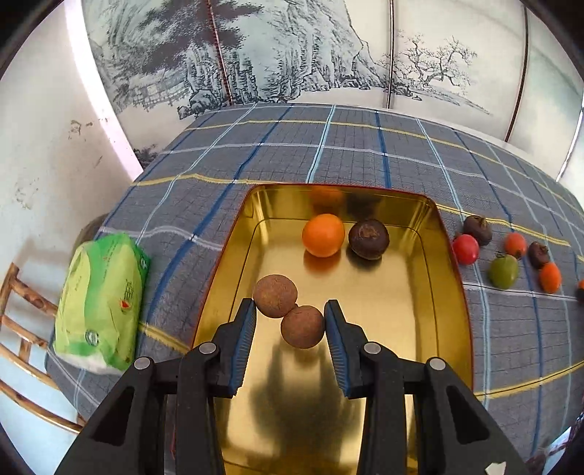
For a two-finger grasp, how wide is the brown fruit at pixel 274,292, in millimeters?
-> 23 mm
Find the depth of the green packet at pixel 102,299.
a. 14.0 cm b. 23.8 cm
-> a
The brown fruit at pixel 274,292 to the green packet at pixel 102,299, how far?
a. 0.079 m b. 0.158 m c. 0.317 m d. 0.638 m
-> b
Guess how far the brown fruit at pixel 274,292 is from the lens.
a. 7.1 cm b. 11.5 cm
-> b
